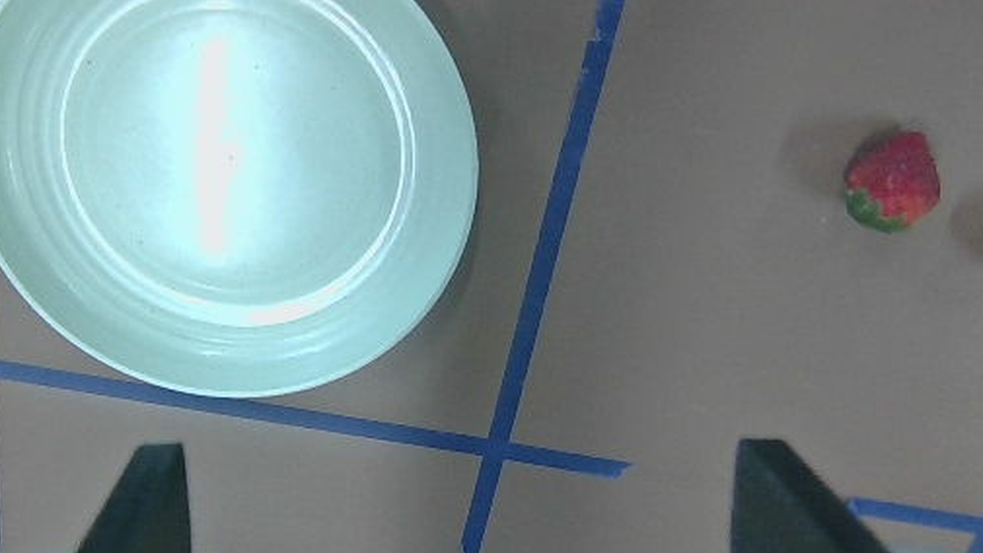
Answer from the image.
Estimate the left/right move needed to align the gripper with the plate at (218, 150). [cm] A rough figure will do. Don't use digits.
left: nine centimetres
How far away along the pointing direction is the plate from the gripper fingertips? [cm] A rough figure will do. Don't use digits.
twenty-two centimetres
